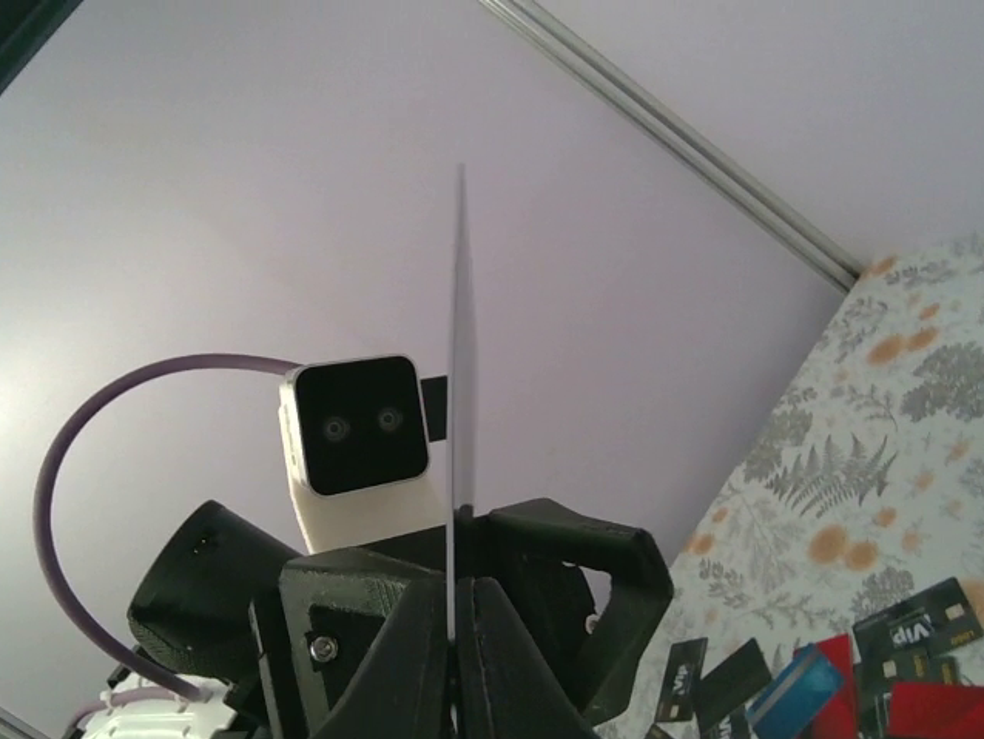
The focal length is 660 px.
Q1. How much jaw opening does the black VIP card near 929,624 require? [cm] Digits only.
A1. 3.9

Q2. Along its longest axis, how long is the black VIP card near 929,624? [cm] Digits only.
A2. 8.4

